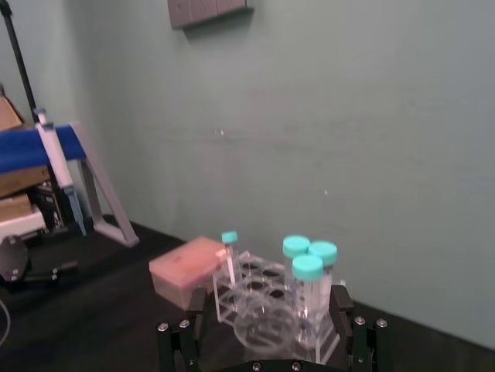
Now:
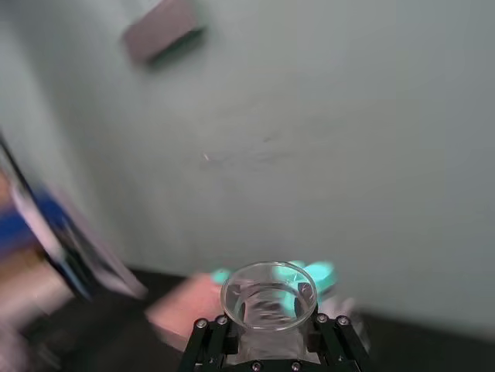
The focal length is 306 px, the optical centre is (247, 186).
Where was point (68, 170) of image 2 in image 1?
[77, 116]
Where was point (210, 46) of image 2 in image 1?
[256, 28]
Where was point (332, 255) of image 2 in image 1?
hidden
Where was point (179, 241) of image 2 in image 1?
[172, 210]
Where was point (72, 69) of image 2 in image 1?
[109, 17]
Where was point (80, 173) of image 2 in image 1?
[88, 121]
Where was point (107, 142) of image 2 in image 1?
[125, 97]
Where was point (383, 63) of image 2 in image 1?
[416, 83]
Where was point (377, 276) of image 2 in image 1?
[357, 282]
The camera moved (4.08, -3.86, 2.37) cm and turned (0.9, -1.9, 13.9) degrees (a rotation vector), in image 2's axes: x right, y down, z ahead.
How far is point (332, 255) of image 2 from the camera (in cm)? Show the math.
Same point in image 1: hidden, so can't triangulate
Estimated depth: about 77.4 cm
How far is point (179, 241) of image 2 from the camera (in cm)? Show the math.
Same point in image 1: (172, 210)
Lens distortion: small
Corrected for the turn = (172, 210) rotated by (-0.9, 1.9, -13.9) degrees = (191, 231)
Disparity in x = 191 - 179 = 12 px
Pixels from centre = 191 - 247 = -56 px
Depth = (focal length * move right - pixels from centre * move ahead) / disparity = (306 * 4.08 - (-56) * 2.37) / 12 = (1248.48 - (-132.72)) / 12 = 1381.2 / 12 = 115.1 cm
